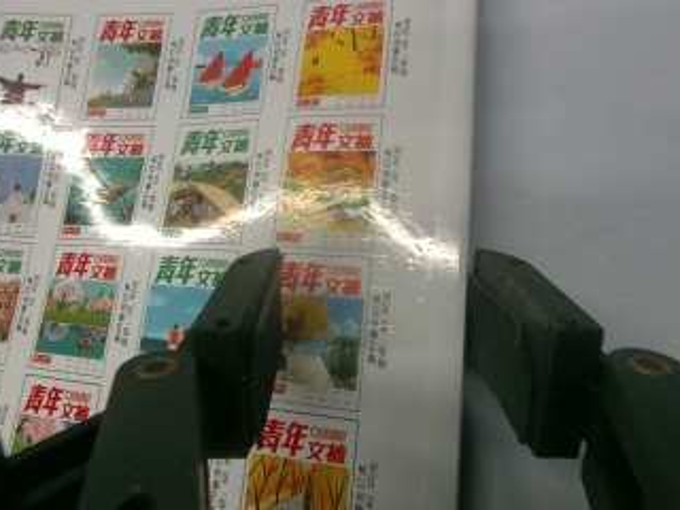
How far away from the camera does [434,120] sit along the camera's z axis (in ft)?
0.340

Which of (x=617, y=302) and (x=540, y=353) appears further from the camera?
(x=617, y=302)

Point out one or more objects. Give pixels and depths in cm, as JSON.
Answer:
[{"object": "white cover", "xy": [149, 160], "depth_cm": 13.1}]

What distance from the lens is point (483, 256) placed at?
94 mm

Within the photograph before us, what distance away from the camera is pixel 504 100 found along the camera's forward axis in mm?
127

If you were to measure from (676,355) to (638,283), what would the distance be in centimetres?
1.7

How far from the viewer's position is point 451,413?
0.091 meters

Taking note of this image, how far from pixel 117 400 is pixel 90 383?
0.070m

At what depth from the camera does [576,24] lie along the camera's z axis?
0.122 meters

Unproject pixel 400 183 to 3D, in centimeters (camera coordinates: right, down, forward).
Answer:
(1.3, -1.6, 10.3)

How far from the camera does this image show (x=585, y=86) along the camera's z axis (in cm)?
11.8

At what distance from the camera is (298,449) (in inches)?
3.82

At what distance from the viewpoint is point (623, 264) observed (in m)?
0.106

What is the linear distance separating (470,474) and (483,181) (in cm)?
7.2

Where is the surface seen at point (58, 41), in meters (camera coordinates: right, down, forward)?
(-0.096, -0.073, 0.156)

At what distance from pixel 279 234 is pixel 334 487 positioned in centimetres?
5.7

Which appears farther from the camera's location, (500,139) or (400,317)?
(500,139)

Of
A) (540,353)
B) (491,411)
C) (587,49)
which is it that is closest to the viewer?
(540,353)
